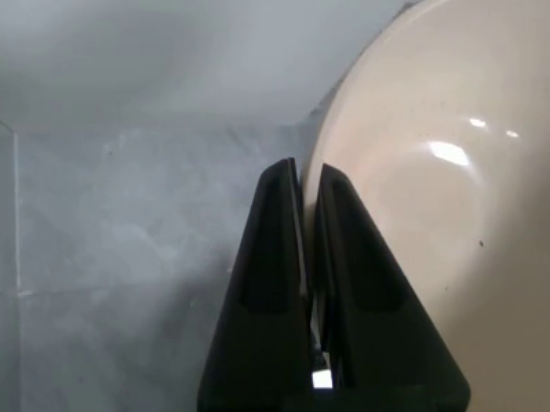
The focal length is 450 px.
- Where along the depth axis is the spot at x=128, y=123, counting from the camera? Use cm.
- It's 61.5 centimeters away.
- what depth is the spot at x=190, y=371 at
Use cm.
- Approximately 70.7 centimeters.
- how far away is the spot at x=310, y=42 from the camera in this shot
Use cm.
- I'd estimate 41.6 centimeters.
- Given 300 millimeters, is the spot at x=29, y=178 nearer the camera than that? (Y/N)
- N.
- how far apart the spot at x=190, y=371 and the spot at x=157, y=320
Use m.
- About 0.095 meters apart.
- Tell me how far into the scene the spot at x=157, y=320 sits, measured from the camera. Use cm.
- It's about 70.5 centimeters away.
